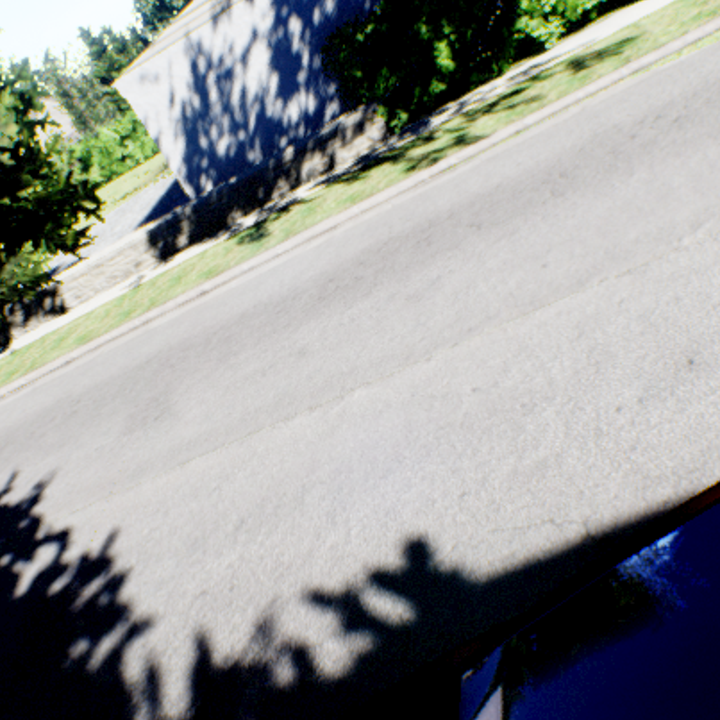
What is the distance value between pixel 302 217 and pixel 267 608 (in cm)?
716

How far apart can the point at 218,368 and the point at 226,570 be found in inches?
120

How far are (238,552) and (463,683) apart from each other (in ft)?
9.08

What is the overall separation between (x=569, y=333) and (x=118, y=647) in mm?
3820

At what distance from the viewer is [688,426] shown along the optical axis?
10.6 feet

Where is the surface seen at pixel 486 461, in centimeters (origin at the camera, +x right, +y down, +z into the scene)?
(78, 64, 364)

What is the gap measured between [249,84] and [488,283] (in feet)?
34.9

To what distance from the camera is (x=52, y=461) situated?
6574 mm

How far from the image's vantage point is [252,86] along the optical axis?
13384 mm

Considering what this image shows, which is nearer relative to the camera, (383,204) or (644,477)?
(644,477)

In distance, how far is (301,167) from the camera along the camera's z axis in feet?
36.1

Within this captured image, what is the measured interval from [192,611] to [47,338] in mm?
9270

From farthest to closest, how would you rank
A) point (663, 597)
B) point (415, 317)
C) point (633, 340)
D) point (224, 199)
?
point (224, 199), point (415, 317), point (633, 340), point (663, 597)

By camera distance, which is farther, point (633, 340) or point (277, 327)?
point (277, 327)

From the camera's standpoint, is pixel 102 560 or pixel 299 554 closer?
pixel 299 554

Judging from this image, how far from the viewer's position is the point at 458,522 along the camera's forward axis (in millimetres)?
3372

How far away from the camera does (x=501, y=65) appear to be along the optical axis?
34.8ft

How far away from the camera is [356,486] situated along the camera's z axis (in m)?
3.97

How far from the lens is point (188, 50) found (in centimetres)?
1287

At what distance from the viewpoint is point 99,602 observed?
4193mm

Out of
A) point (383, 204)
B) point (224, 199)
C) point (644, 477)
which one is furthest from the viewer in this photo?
point (224, 199)

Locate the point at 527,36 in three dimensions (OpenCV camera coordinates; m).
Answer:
(2.99, -5.83, 10.52)

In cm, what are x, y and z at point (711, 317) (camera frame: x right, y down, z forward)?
(221, -27, 378)
